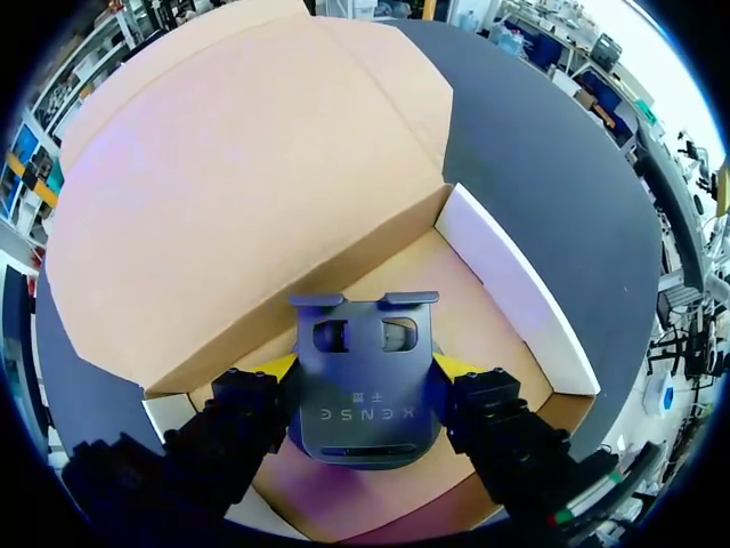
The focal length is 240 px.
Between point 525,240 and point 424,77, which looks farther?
point 525,240

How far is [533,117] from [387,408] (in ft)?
1.033

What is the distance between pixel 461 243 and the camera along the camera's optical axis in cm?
12.0

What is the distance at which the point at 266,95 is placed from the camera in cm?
7.3

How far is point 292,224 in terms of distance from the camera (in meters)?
0.078

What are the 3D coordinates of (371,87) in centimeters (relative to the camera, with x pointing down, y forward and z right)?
(-7.8, 8.2, 0.2)

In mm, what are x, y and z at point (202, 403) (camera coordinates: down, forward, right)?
(79, 100, -96)

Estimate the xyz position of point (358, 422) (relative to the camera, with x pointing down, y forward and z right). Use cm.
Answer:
(6.0, 7.9, -0.3)

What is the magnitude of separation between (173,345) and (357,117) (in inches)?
4.52

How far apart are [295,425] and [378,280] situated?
81mm

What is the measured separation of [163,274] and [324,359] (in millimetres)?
71

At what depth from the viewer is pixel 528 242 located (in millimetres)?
136

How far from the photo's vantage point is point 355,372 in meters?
0.085

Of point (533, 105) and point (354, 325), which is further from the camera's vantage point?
point (533, 105)

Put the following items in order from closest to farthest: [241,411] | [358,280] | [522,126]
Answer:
1. [241,411]
2. [358,280]
3. [522,126]

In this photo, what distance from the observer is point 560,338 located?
8.2 cm

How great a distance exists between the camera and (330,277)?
9.6cm

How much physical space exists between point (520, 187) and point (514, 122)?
0.099m

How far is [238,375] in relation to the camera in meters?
0.073

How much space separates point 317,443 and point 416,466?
0.060m

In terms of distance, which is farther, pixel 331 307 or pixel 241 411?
pixel 331 307

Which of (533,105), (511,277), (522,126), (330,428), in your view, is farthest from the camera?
(533,105)

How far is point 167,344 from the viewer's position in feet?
0.217
